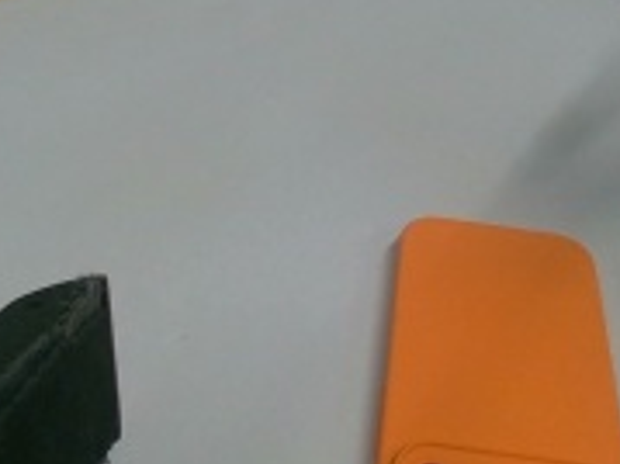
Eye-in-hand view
Query: Camera-to-case at [503, 427] range?
A) 85.1 cm B) 43.5 cm C) 22.2 cm
Result: C
Query: I need the actual distance from the case at [503, 427] to the surface at [206, 22], not the on-screen one.
A) 61.2 cm B) 88.2 cm C) 42.5 cm D) 29.5 cm
Result: D
Query: Say the depth of the surface at [251, 320].
A) 17.0 cm B) 26.7 cm
Result: B
